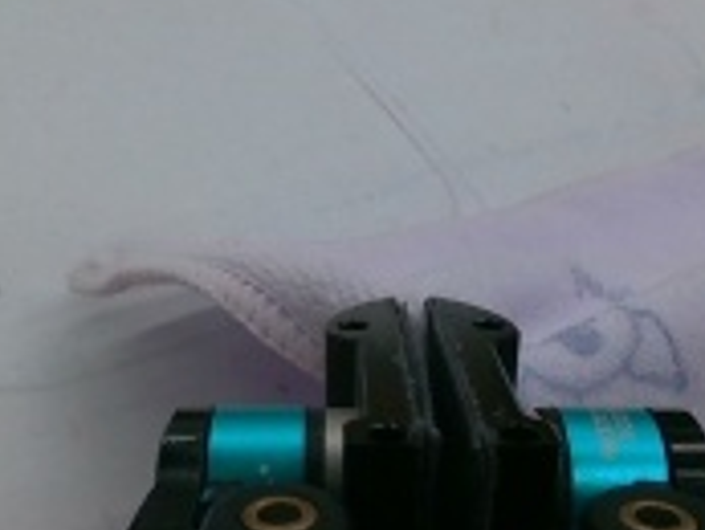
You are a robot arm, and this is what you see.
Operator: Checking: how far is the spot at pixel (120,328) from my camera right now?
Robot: Approximately 0.190 m
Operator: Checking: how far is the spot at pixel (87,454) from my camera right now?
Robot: Approximately 0.167 m
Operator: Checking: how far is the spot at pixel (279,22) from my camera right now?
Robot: Approximately 0.285 m
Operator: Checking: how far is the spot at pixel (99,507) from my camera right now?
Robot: Approximately 0.160 m
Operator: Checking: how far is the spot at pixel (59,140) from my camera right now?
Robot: Approximately 0.226 m
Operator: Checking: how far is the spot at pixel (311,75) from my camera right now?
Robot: Approximately 0.269 m
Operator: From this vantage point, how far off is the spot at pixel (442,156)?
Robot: Approximately 0.256 m
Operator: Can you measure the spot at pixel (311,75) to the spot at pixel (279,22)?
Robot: Approximately 0.028 m
